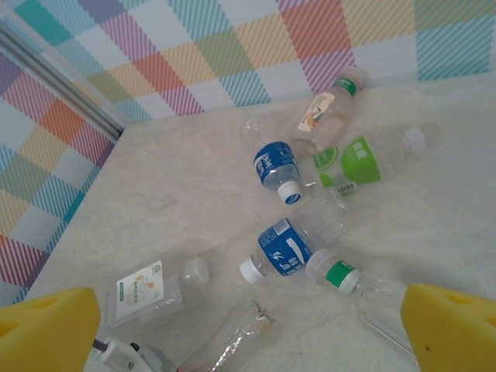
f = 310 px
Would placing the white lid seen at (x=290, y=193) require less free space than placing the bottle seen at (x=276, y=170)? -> yes
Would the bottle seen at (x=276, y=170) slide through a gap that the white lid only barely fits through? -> no
